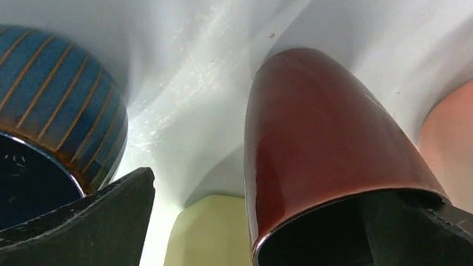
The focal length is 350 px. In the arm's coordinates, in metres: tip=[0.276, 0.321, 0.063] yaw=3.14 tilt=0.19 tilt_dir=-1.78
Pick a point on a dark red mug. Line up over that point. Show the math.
Dark red mug: pixel (324, 140)
Spot straight below the gripper: (254, 172)
Offset right in the picture: about 0.021 m
Offset up in the picture: about 0.039 m
Picture right, in the arm's axes = (cos(yaw), sin(yaw)) = (cos(3.14), sin(3.14)) = (-1.000, 0.002)
Picture up, in the arm's axes = (-sin(yaw), cos(yaw)) = (-0.002, -1.000)
Move = offset right * picture right + offset up * picture up = 0.021 * (-1.000, 0.002) + 0.039 * (-0.002, -1.000) = (-0.021, -0.039) m
Target = tip + move = (0.276, 0.321) + (-0.021, -0.039) = (0.255, 0.282) m
Length of the move = sqrt((-0.021)^2 + (-0.039)^2) = 0.044 m
Lined up before moving (within 0.02 m)? 0.044 >= 0.02, so no
